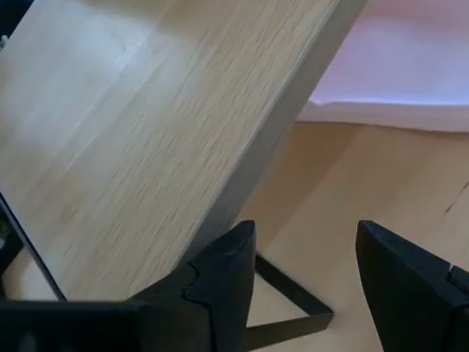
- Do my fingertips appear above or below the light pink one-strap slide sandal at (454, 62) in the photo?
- below
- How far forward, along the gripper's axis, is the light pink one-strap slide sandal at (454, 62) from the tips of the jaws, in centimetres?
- roughly 13.2 cm
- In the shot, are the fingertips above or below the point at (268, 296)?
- above
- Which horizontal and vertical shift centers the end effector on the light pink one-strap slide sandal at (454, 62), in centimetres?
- right 11.0 cm / up 5.1 cm
